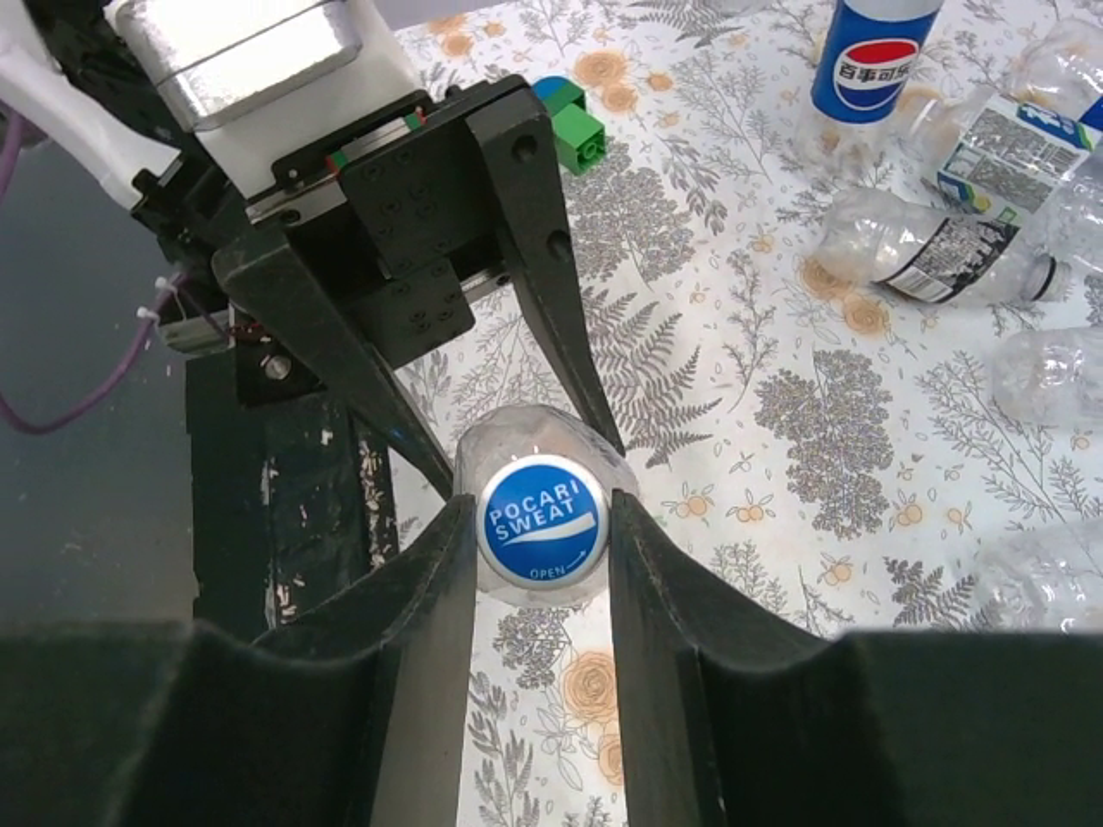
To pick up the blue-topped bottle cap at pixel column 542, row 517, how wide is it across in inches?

1.0

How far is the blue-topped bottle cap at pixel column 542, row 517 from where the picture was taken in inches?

5.4

